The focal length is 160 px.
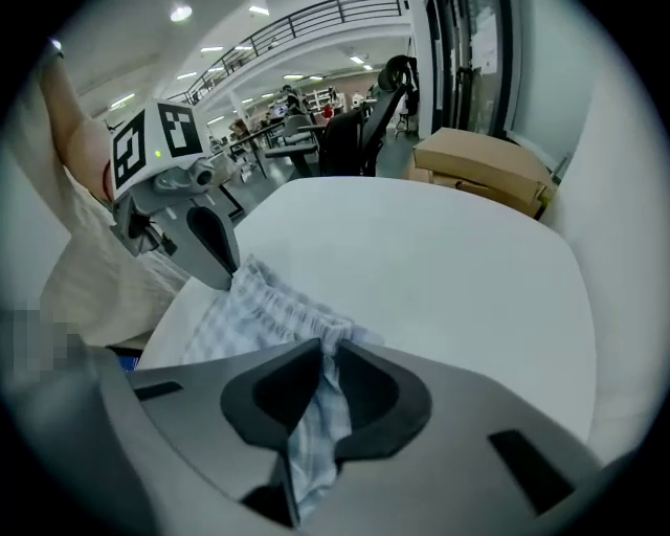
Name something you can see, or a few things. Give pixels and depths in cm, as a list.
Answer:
- gathered waistband [275, 305]: 13.7 cm

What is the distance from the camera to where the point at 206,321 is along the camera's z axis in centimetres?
15.7

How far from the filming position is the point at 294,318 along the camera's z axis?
0.420 feet

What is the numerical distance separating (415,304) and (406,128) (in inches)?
153.23

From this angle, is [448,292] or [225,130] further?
[225,130]

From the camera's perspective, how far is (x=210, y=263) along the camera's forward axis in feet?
0.46

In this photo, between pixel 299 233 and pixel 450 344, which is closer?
pixel 450 344

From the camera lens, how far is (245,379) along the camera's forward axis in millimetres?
52

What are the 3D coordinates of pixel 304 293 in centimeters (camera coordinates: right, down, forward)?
(-2.8, 3.1, 16.2)

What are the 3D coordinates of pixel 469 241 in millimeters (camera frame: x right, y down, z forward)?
(172, -28, 159)

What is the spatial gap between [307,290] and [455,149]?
0.39 metres

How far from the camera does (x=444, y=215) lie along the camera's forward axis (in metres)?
0.19

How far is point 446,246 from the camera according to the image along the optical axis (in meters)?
0.16

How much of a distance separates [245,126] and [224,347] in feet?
12.07

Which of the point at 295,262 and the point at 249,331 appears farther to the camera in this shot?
the point at 295,262

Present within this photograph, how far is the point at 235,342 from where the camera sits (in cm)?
13.2

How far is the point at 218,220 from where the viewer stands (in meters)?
0.16

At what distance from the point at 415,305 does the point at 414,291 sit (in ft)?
0.05
